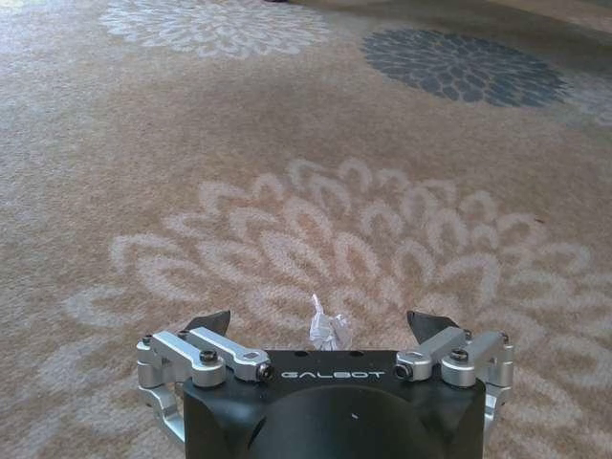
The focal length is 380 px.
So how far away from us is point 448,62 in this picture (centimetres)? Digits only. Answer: 69.9
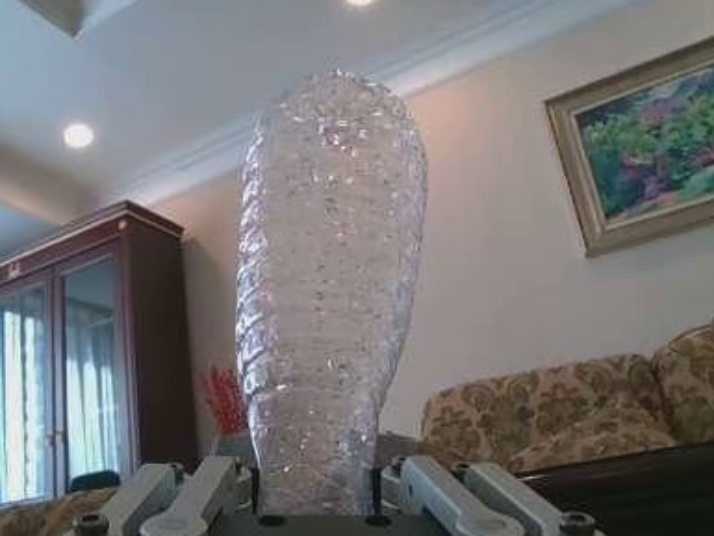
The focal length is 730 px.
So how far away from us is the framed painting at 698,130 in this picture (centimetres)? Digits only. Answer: 267.7
